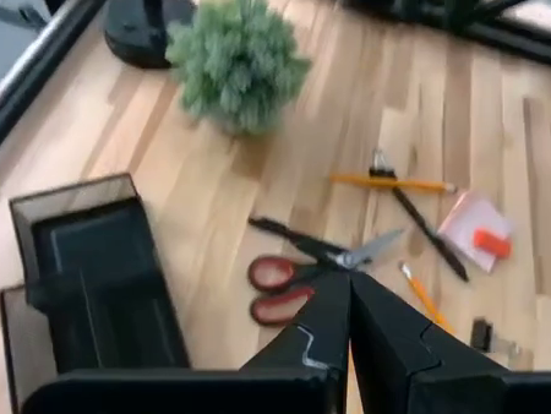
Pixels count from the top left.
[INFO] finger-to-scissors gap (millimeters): 314
